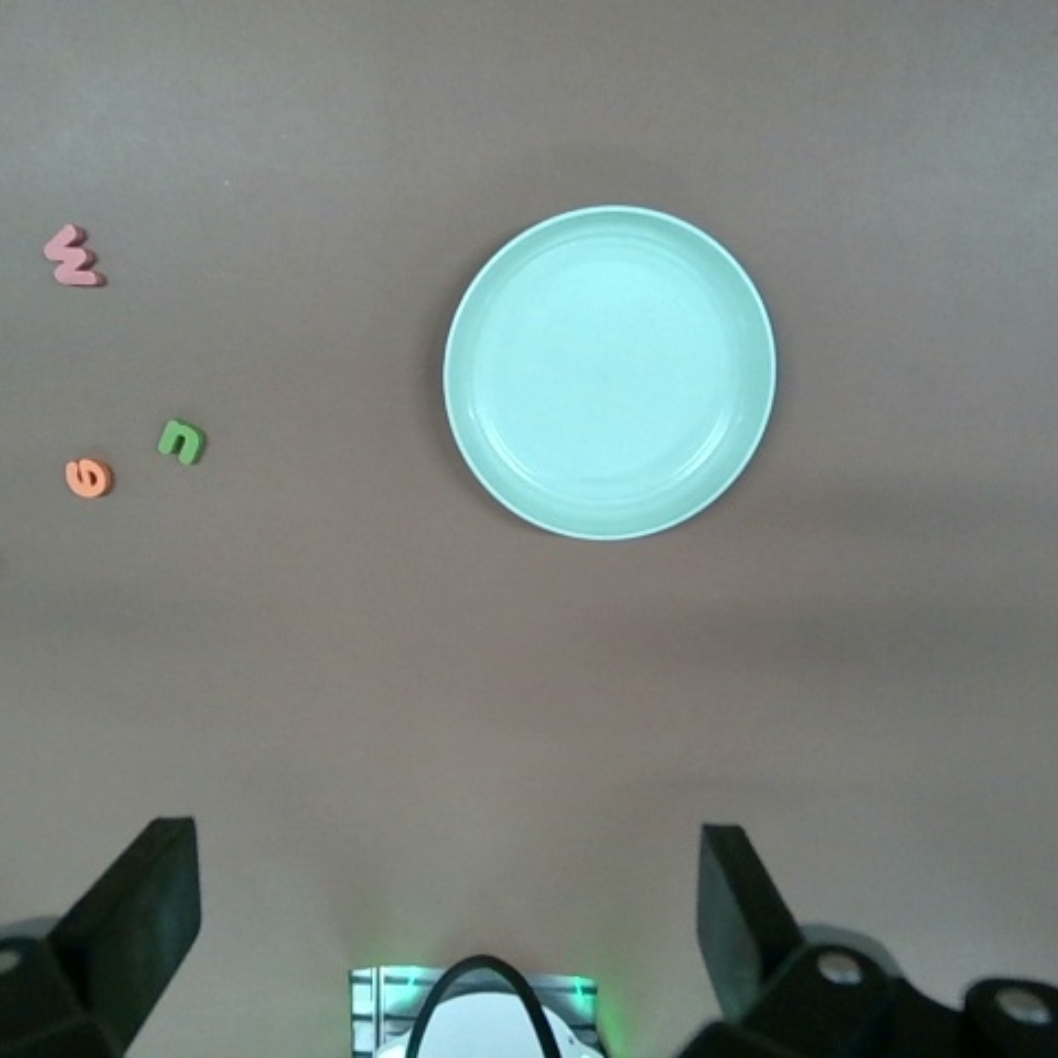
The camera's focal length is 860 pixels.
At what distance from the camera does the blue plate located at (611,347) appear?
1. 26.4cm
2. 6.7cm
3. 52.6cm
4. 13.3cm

3

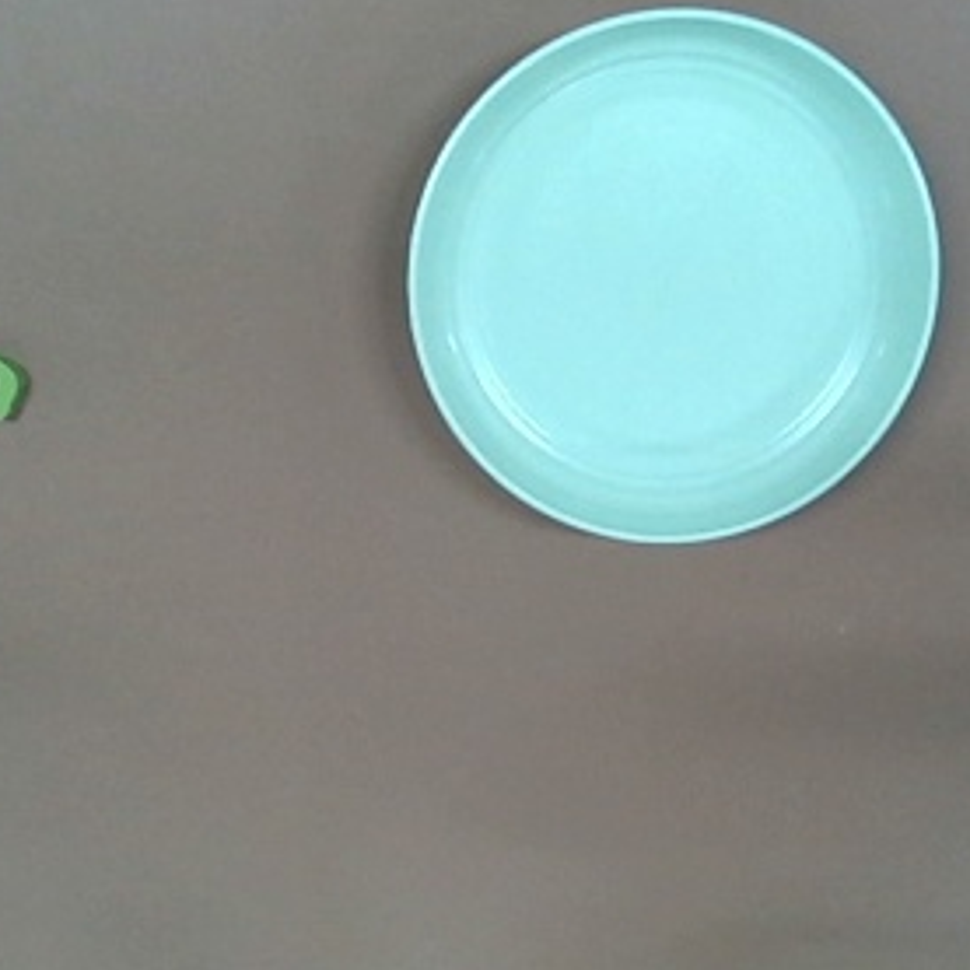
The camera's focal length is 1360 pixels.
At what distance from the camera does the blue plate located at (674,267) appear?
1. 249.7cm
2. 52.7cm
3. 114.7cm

2

